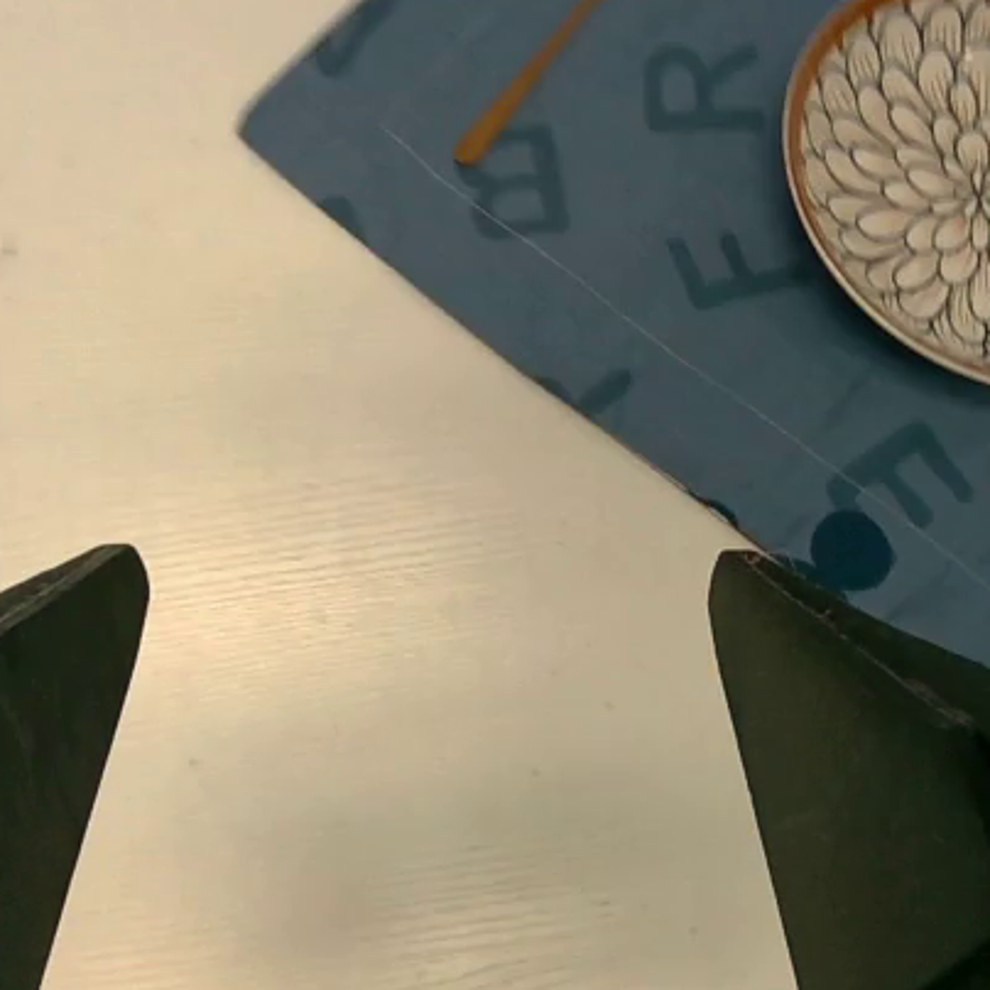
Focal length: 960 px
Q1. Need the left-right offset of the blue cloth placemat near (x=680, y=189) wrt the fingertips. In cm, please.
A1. 10.2cm to the right

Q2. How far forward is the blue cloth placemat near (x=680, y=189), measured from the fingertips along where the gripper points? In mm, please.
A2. roughly 286mm

